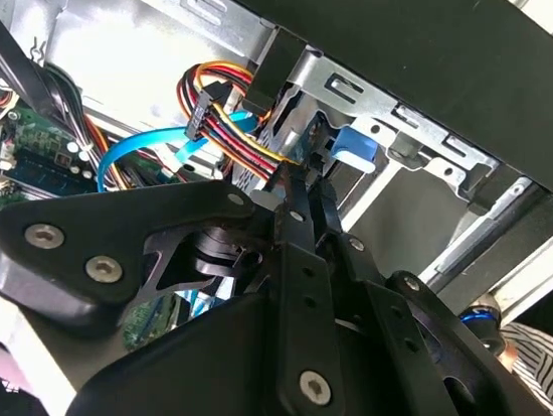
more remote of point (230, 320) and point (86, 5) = point (86, 5)
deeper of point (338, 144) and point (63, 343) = point (338, 144)
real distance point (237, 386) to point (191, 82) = 12 centimetres
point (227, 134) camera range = 15 centimetres
